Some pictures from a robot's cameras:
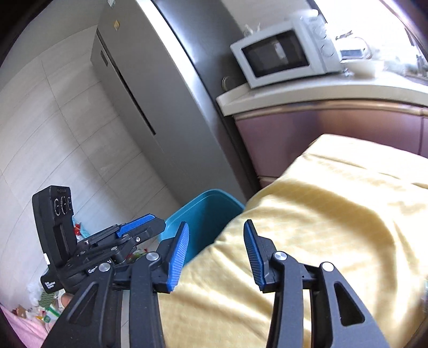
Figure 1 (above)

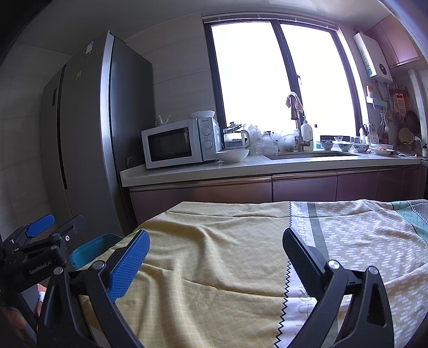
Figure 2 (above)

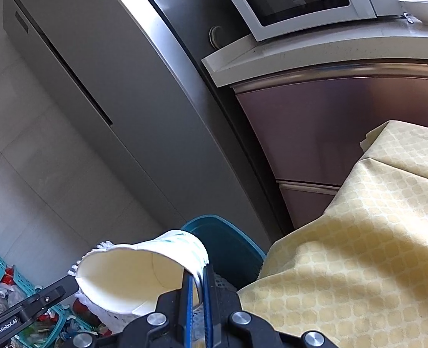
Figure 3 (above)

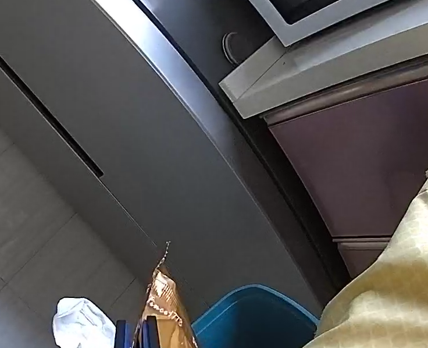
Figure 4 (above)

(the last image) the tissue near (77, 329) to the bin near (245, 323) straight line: 26.7 cm
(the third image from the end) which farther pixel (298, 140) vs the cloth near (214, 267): pixel (298, 140)
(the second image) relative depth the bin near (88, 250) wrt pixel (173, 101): -76.8 cm
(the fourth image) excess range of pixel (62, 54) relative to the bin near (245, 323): 28.7 cm
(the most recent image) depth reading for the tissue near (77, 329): 21.4 cm
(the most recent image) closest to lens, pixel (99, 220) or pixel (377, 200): pixel (377, 200)
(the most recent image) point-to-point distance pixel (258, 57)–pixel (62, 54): 42.0 cm
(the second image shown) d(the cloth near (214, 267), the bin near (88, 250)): 46.8 cm
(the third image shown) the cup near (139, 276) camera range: 12.1 cm
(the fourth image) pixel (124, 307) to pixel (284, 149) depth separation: 70.8 cm
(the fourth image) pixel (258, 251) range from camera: 79.9 cm
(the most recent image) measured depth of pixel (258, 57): 74.2 cm
